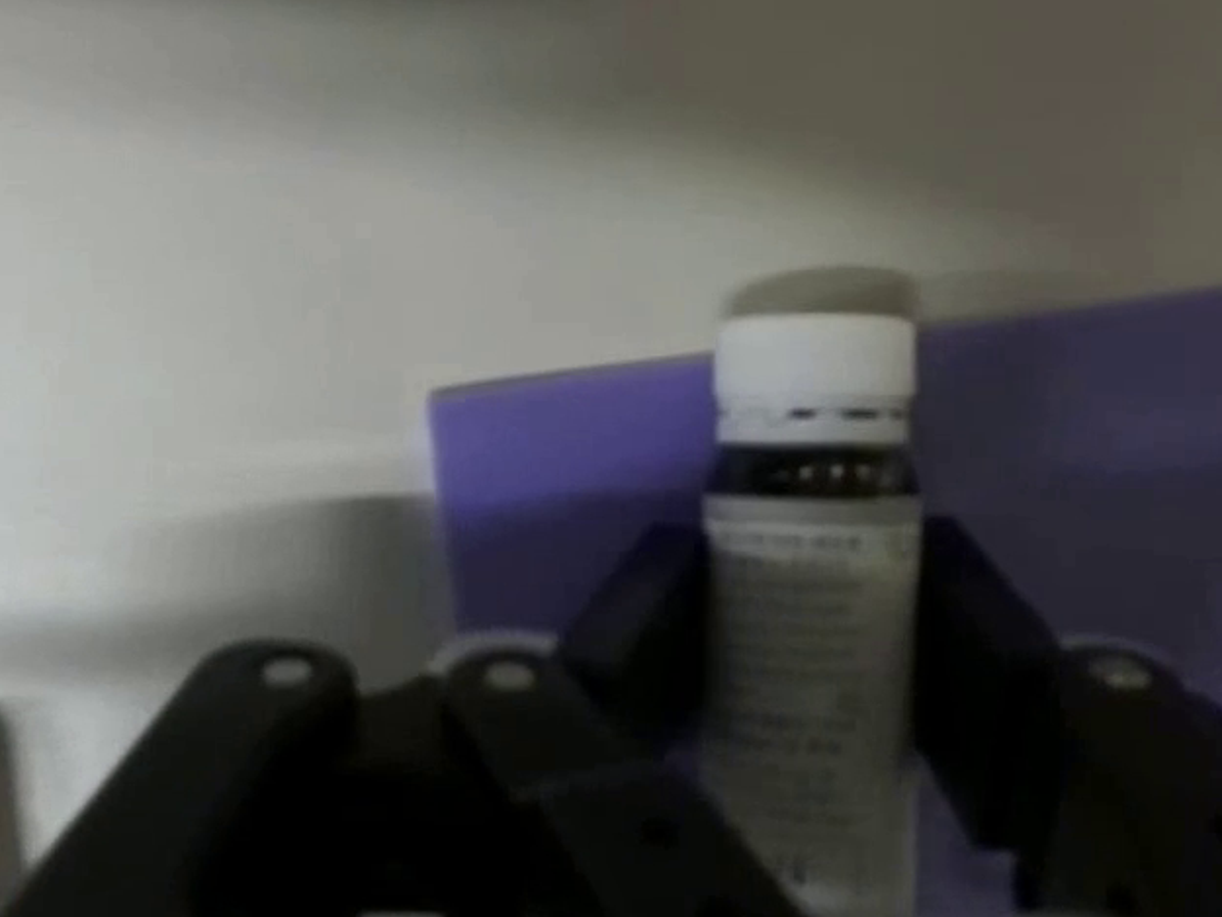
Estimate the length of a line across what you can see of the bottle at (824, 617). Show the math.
True size ≈ 2.2 cm
Opposite edges: (711, 616), (914, 619)
Size in the image = √((914 - 711)² + (619 - 616)²) = 203 px
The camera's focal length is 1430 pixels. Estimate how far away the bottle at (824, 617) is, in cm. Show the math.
Depth = focal length · true size / size in the image = 1430 · 2.2 / 203 = 15.5 cm
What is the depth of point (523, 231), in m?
0.169
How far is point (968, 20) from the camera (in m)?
0.181
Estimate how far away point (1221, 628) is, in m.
0.190
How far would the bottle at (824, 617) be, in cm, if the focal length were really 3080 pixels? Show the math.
Depth = focal length · true size / size in the image = 3080 · 2.2 / 203 = 33.4 cm
